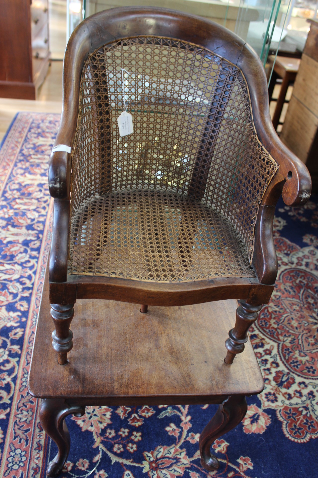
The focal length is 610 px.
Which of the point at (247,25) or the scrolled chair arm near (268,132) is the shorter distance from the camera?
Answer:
The scrolled chair arm near (268,132)
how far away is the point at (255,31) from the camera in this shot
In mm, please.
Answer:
1249 mm
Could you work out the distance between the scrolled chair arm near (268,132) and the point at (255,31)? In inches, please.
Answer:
16.8 in
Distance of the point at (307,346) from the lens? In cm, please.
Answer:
124.9 cm
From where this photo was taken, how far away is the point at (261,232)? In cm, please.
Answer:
89.9 cm
